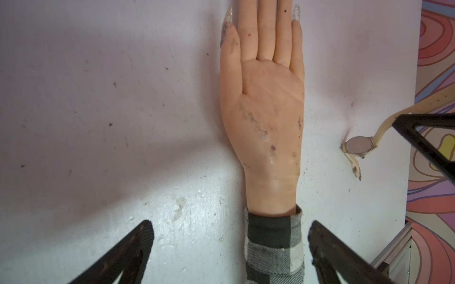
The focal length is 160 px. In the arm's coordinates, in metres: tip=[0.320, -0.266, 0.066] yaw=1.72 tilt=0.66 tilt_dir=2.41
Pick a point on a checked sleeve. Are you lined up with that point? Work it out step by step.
Checked sleeve: at (273, 243)
Going straight down, the gripper lands at: (198, 198)
Error right in the picture ≈ 0.053 m
Error up in the picture ≈ -0.036 m
Picture right, in the arm's axes = (cos(yaw), sin(yaw)) = (cos(1.72), sin(1.72)) = (-0.149, 0.989)
Picture up, in the arm's axes = (-sin(yaw), cos(yaw)) = (-0.989, -0.149)
Move = error right · picture right + error up · picture up = 0.053 · (-0.149, 0.989) + (-0.036) · (-0.989, -0.149) = (0.028, 0.058) m
Target = tip + move = (0.320, -0.266) + (0.028, 0.058) = (0.348, -0.208) m
Length of the move = √(0.028² + 0.058²) = 0.064 m
Lined up (within 0.02 m)? 0.064 ≥ 0.02, so no
